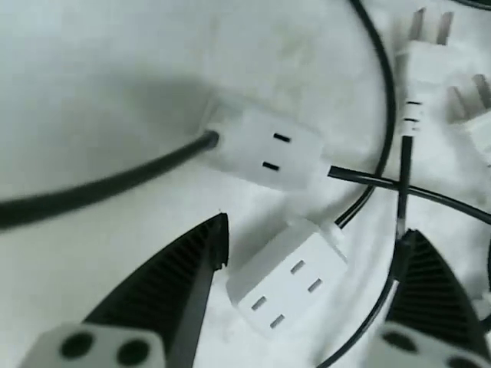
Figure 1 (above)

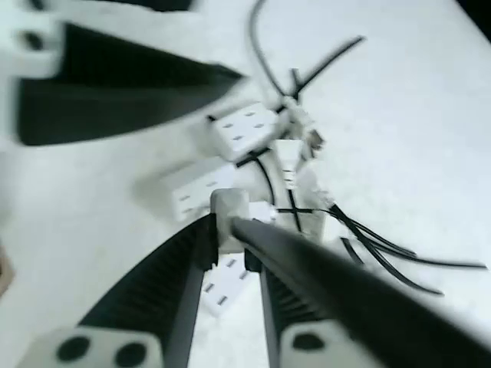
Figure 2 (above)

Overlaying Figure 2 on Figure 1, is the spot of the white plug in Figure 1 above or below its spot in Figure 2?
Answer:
below
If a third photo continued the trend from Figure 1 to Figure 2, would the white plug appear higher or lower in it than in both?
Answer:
higher
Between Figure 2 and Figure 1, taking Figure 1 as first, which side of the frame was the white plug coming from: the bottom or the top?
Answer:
the bottom
